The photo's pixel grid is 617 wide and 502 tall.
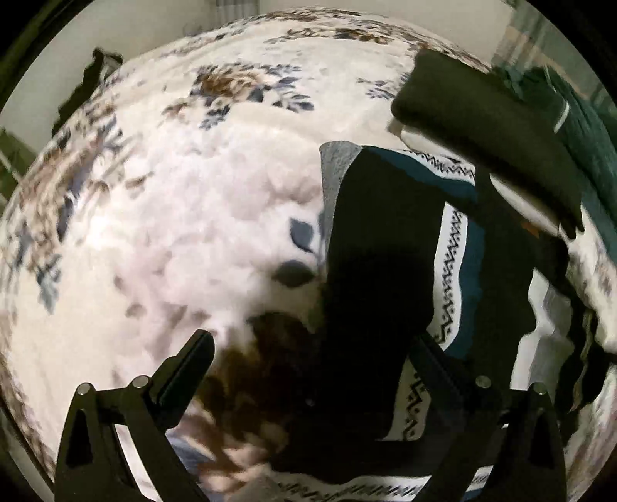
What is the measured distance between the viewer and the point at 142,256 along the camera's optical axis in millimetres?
139

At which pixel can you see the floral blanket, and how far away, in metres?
(193, 193), 0.162 metres

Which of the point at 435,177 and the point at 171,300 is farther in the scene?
the point at 435,177

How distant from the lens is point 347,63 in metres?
0.28

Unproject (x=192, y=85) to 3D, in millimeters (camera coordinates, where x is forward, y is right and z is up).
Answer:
(231, -168, 243)

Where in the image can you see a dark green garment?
(586, 131)

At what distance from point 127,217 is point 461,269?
25.8 centimetres

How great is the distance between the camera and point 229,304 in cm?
13.2

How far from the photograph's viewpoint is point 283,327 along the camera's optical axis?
12.9cm

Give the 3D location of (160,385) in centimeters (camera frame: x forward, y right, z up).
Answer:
(6.1, -5.3, -4.4)

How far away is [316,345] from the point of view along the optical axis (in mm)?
127

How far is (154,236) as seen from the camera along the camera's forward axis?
14.6cm

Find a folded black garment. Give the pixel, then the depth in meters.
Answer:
(486, 124), 0.182 meters

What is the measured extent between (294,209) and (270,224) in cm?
2.0

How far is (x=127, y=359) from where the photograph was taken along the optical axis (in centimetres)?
10.9

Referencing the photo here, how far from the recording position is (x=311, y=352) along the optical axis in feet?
0.41

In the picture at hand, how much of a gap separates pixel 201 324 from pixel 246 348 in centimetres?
3.1

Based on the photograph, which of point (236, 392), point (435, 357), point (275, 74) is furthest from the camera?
point (275, 74)

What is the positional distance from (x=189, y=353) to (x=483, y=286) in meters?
0.18

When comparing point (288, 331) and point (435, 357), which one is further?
point (288, 331)
